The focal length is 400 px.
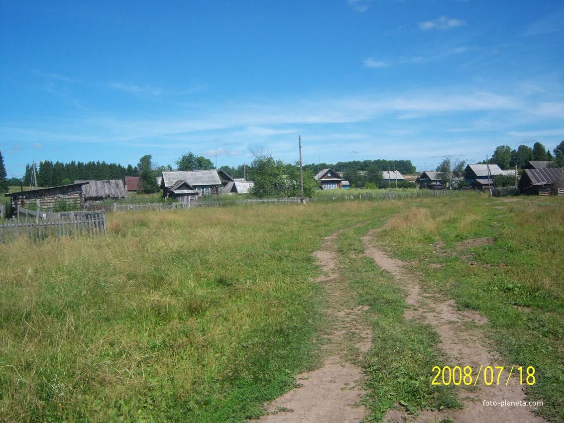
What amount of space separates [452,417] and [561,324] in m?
2.99

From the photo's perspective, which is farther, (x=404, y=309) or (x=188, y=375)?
(x=404, y=309)

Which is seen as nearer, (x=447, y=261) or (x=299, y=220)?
(x=447, y=261)

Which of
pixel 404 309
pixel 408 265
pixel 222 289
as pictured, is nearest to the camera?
pixel 404 309

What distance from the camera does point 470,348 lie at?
5082 mm

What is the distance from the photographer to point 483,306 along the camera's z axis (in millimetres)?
6645

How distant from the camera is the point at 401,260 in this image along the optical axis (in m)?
11.2

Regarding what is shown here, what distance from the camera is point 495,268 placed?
9.01 metres

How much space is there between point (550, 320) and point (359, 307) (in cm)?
279

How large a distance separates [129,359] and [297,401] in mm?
2151

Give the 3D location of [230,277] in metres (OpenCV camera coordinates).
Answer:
(-1.15, 1.47, 8.94)

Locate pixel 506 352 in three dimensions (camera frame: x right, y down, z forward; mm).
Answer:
(2708, 1696, 4871)

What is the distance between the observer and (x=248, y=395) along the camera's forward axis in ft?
13.9

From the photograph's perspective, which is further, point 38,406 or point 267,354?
point 267,354

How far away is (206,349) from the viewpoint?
5258mm

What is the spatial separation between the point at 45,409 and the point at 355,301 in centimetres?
501

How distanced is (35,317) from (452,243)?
37.9 ft

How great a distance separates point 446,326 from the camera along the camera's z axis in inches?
234

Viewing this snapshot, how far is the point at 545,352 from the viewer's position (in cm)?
476

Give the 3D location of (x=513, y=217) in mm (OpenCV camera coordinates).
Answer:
(9664, 260, 16859)

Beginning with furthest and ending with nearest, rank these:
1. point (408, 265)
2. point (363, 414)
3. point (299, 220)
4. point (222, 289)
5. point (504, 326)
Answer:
point (299, 220), point (408, 265), point (222, 289), point (504, 326), point (363, 414)

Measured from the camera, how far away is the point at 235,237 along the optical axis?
15320 millimetres

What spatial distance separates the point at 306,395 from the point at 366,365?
3.05 feet
